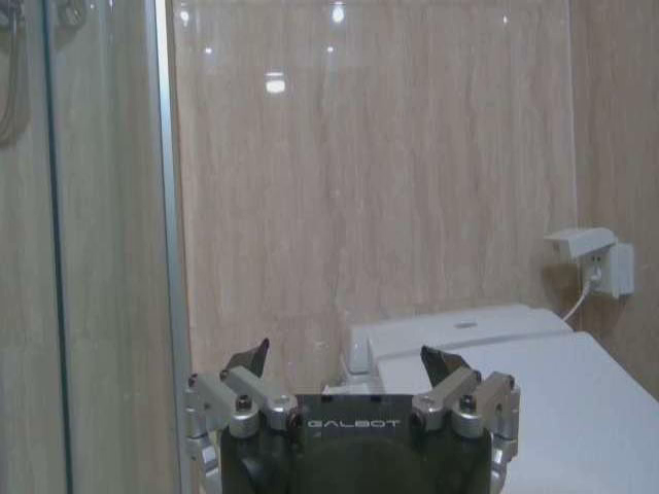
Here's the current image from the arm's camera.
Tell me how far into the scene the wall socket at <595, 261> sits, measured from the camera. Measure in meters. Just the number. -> 0.837
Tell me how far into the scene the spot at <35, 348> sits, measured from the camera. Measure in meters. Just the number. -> 0.779
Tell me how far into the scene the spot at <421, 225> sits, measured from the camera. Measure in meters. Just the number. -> 0.900
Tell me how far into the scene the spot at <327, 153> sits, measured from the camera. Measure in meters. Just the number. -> 0.870
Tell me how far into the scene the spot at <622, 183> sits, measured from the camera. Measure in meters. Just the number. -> 0.813
